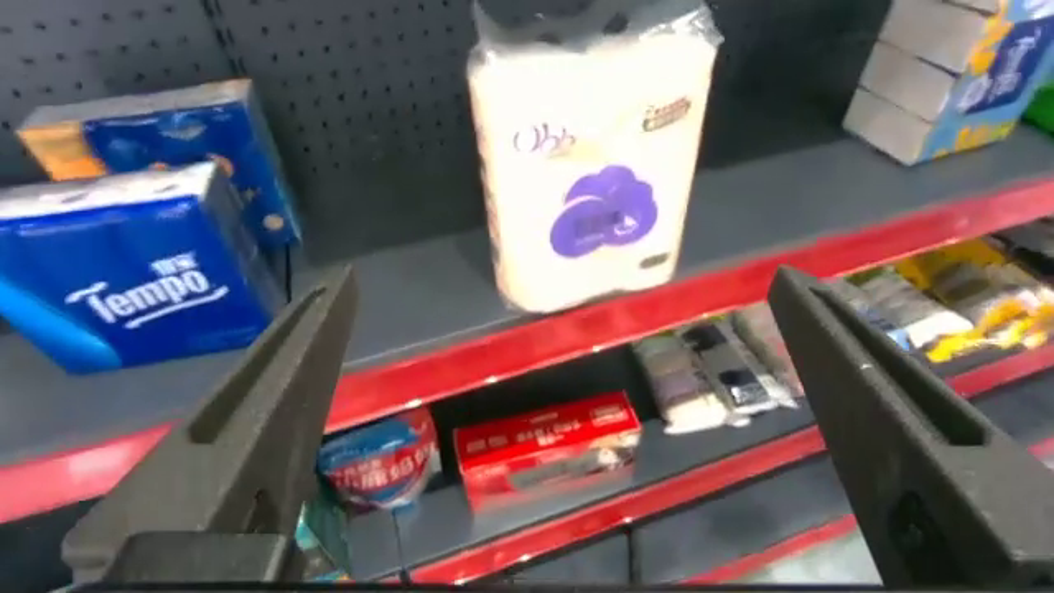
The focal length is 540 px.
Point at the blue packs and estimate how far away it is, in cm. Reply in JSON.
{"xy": [122, 297], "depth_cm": 37.3}
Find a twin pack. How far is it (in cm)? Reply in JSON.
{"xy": [587, 165], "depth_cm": 36.1}
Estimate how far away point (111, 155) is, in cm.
43.3
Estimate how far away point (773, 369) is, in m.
0.87
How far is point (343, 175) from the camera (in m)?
0.61
